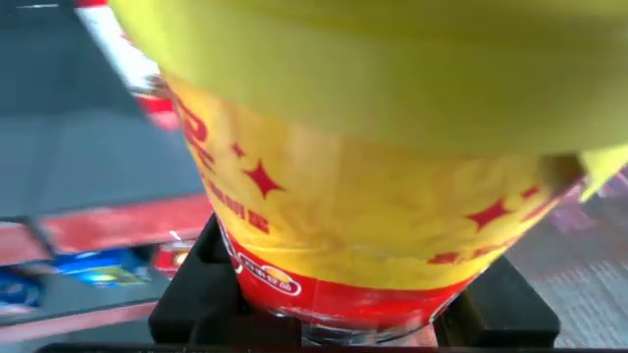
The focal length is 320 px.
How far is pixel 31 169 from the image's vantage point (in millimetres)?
330

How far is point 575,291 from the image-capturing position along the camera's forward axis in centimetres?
43.4

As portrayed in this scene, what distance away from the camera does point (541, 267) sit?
0.447m

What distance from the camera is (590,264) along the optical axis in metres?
0.448

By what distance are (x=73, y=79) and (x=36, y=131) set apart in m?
0.086

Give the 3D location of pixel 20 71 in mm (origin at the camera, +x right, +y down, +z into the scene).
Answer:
(-380, -137, 414)

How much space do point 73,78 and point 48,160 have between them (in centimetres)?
13.3

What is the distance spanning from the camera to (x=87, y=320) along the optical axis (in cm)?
61.4

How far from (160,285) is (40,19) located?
18.86 inches

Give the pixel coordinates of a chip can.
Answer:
(373, 176)

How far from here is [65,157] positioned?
1.113 feet

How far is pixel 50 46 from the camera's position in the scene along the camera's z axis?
0.427 metres

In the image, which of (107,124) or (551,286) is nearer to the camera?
(107,124)

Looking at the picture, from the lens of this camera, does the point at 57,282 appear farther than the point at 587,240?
Yes

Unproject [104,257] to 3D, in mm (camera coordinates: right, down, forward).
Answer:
(-356, 140, 545)

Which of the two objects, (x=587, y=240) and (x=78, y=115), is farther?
(x=587, y=240)

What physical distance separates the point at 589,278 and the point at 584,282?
0.034 feet

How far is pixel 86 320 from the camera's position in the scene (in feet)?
2.013
